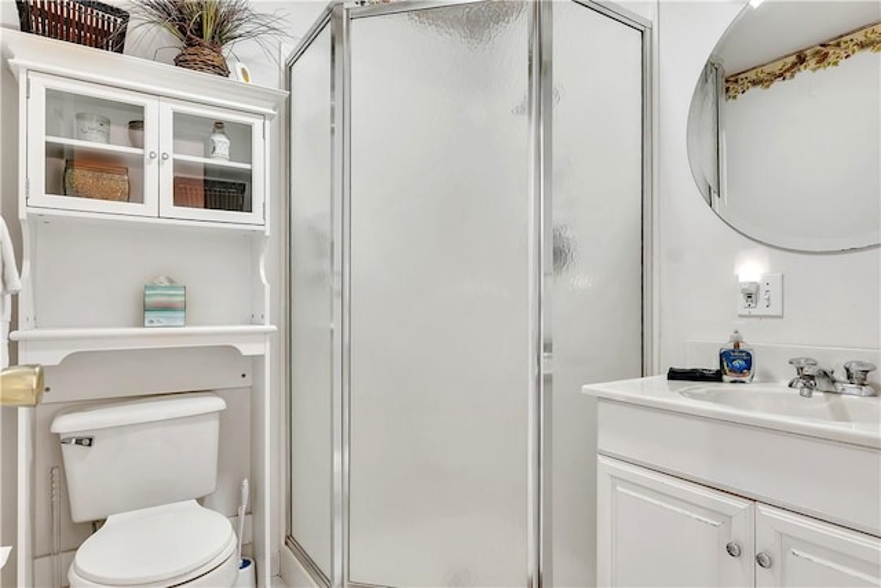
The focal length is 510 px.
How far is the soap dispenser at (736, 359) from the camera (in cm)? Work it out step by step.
Endpoints: (736, 330), (736, 383)
Actual span ≈ 14.4 cm
Span in the image = 383 - 330 = 53 px
Distance = focal length · actual span / span in the image = 510 · 14.4 / 53 = 138.6 cm
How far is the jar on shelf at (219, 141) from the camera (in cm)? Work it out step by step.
Endpoints: (219, 121), (219, 160)
Actual span ≈ 13.3 cm
Span in the image = 160 - 121 = 39 px
Distance = focal length · actual span / span in the image = 510 · 13.3 / 39 = 173.9 cm
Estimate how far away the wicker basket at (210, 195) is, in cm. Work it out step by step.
Endpoints: (173, 190), (245, 196)
Actual span ≈ 24.8 cm
Span in the image = √((245 - 173)² + (196 - 190)²) = 72 px
Distance = focal length · actual span / span in the image = 510 · 24.8 / 72 = 175.7 cm
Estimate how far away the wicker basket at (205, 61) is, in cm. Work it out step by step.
Endpoints: (174, 58), (230, 71)
Actual span ≈ 19.4 cm
Span in the image = √((230 - 174)² + (71 - 58)²) = 57 px
Distance = focal length · actual span / span in the image = 510 · 19.4 / 57 = 173.6 cm
